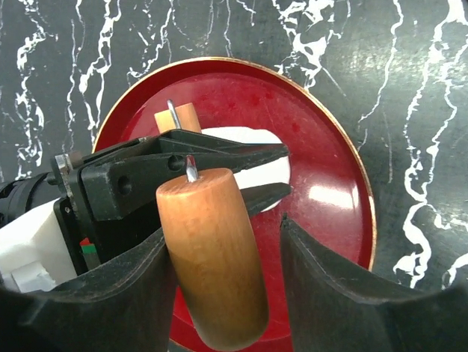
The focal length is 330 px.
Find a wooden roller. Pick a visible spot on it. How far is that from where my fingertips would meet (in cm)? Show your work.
Where the fingertips would meet: at (218, 221), depth ≈ 14.9 cm
Wooden roller: at (209, 236), depth ≈ 10.7 cm
Forward = object depth - fingertip depth = 10.7 - 14.9 = -4.2 cm
Right of the fingertips ≈ -0.1 cm
Down from the fingertips ≈ 0.0 cm
Straight-line distance = √(forward² + right² + down²) = √((-4.2)² + (-0.1)² + 0.0²) = 4.2 cm
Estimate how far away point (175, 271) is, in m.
0.124
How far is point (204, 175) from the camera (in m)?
0.119
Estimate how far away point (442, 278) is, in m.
0.264
